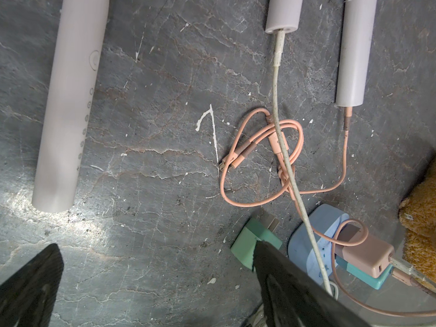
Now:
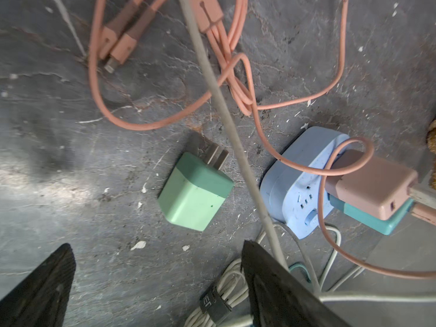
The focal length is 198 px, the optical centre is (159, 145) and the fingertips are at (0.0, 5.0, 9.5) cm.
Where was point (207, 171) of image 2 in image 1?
[270, 233]
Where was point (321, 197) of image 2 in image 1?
[333, 256]
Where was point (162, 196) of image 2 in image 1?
[234, 246]
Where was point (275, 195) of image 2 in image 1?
[301, 252]
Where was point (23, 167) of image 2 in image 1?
[174, 222]
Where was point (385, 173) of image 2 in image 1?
[374, 245]
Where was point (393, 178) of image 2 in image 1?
[379, 249]
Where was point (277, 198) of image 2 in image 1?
[303, 254]
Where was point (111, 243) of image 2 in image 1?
[198, 277]
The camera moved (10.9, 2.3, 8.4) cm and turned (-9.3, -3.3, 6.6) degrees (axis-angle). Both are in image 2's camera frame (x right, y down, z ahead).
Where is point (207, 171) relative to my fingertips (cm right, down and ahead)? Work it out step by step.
In image 1: (270, 233)
Lens distortion: small
Without the rotation = (270, 233) rotated by (9.3, 3.3, -6.6) degrees = (287, 186)
Disparity in x = 287 - 207 = 80 px
Pixels from centre = 287 - 159 = 128 px
Depth = (focal length * move right - pixels from centre * move ahead) / disparity = (198 * 10.9 - 128 * 8.4) / 80 = (2158.2 - 1075.2) / 80 = 1083 / 80 = 13.5 cm
Right of the camera ≈ 3.3 cm
Down from the camera ≈ 1.6 cm
Offset = (right, down, depth) - fingertips = (3.3, 1.6, 13.5) - (0.0, 5.0, 9.5) = (3.3, -3.4, 4.0) cm
Is that point where the fingertips would close? no
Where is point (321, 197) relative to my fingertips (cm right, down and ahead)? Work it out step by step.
In image 1: (333, 256)
Lens distortion: small
Without the rotation = (333, 256) rotated by (9.3, 3.3, -6.6) degrees = (351, 201)
Disparity in x = 351 - 321 = 30 px
Pixels from centre = 351 - 159 = 192 px
Depth = (focal length * move right - pixels from centre * move ahead) / disparity = (198 * 10.9 - 192 * 8.4) / 30 = (2158.2 - 1612.8) / 30 = 545.4 / 30 = 18.2 cm
Right of the camera ≈ 15.0 cm
Down from the camera ≈ 4.5 cm
Offset = (right, down, depth) - fingertips = (15.0, 4.5, 18.2) - (0.0, 5.0, 9.5) = (15.0, -0.5, 8.7) cm
Is that point where the fingertips would close? no
